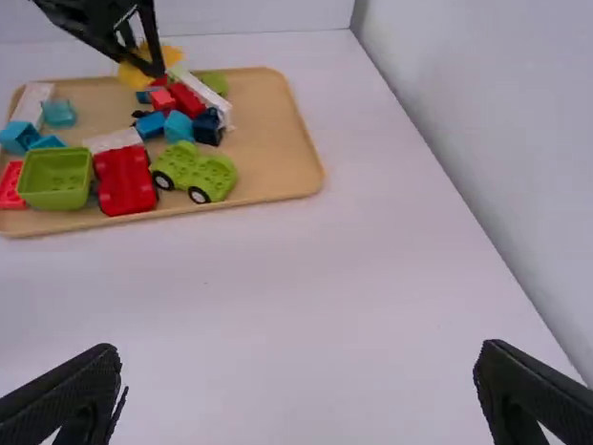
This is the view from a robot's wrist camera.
camera to point (281, 104) distance pls Answer: 56.5 centimeters
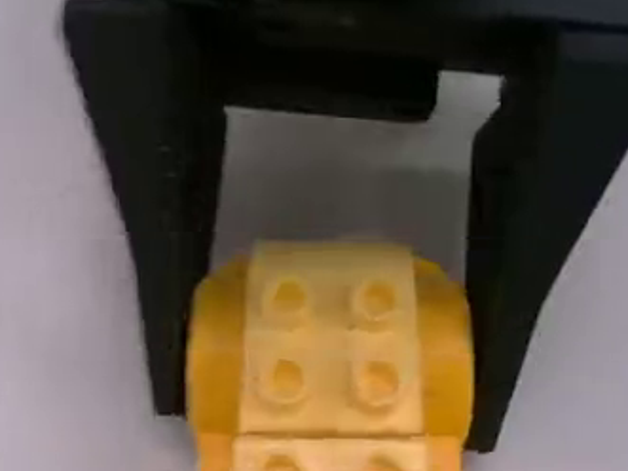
camera to point (623, 454) distance pls Answer: 16.3 centimeters
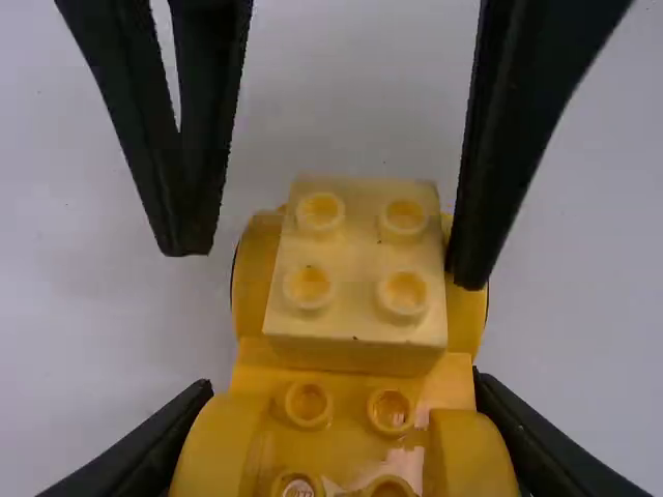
camera to point (108, 333) distance pls Answer: 11.4 centimeters
